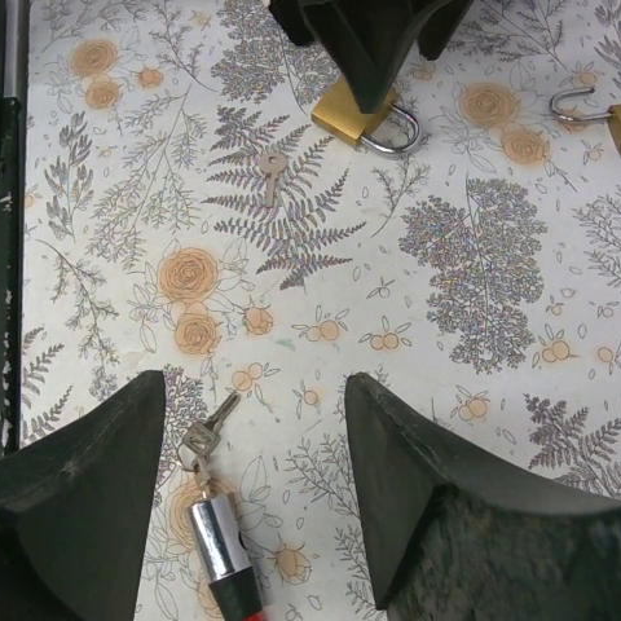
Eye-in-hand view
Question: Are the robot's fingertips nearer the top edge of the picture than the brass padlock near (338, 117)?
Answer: No.

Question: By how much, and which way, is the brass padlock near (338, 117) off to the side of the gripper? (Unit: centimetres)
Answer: Right by 5.5 cm.

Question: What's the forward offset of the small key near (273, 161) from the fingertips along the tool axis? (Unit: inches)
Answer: 9.9 in.

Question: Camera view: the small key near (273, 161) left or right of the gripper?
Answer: Right.

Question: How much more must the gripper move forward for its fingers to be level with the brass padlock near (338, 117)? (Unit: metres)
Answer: 0.266 m.

